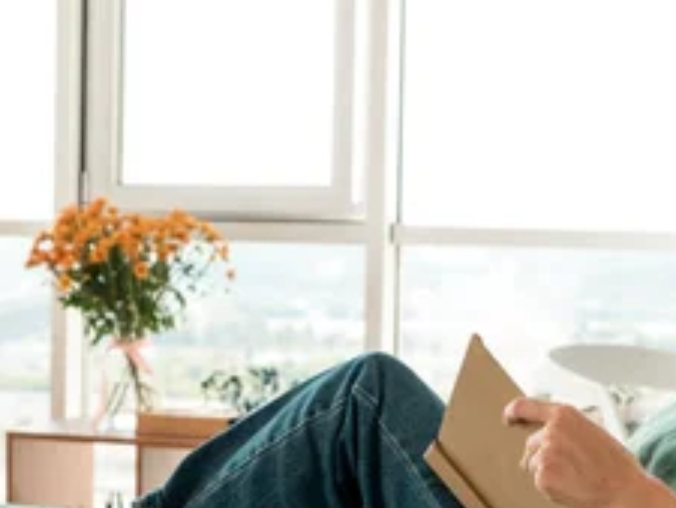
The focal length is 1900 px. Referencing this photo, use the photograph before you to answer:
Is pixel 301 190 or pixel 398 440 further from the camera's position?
pixel 301 190

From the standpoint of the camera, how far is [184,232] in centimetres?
464

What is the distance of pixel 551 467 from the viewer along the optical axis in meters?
1.52

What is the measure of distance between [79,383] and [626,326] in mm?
1590

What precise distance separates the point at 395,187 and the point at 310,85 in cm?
37

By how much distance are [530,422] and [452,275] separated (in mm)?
3430

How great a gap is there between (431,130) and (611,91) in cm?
49

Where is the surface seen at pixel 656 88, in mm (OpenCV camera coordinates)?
(787, -407, 4766)

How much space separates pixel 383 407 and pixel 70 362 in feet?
12.0

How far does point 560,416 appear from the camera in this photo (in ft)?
5.06

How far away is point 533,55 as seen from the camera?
4878 millimetres

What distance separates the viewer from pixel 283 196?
17.0 feet

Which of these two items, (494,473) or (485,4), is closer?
(494,473)

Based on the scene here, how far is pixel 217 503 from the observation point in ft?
6.20

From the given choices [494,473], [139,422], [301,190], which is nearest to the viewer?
[494,473]

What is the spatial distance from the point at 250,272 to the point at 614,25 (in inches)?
47.5

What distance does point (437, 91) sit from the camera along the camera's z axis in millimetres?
4987

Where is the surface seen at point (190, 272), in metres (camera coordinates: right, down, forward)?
(-0.38, 0.05, 4.93)

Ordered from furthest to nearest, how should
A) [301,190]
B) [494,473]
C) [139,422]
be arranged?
[301,190] > [139,422] > [494,473]

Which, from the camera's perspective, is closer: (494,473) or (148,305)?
(494,473)

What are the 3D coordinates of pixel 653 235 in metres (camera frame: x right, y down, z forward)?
(0.78, -0.04, 4.75)

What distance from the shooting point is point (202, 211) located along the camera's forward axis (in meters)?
5.26

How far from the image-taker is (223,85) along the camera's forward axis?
527cm
